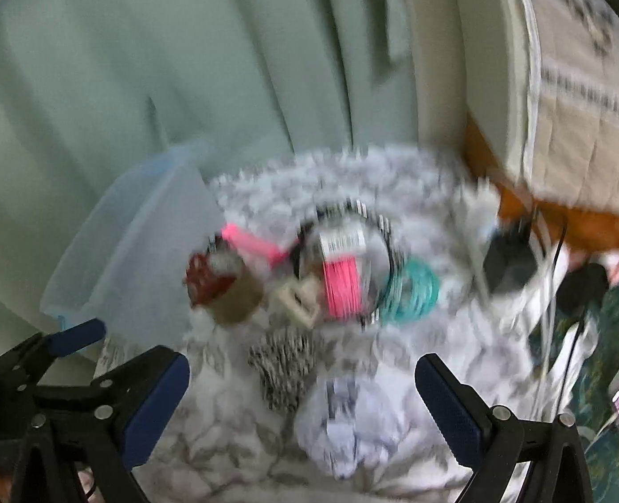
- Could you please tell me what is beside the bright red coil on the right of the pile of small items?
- The coil is actually teal, not red.
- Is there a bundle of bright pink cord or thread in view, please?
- Yes, there is.
- The crumpled paper wad near x=353, y=427 and point x=237, y=299: distance?
- Roughly 19.8 cm.
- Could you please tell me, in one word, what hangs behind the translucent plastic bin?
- Curtain
- Point x=287, y=195 and the crumpled paper wad near x=353, y=427: which is further from the camera?
- Point x=287, y=195.
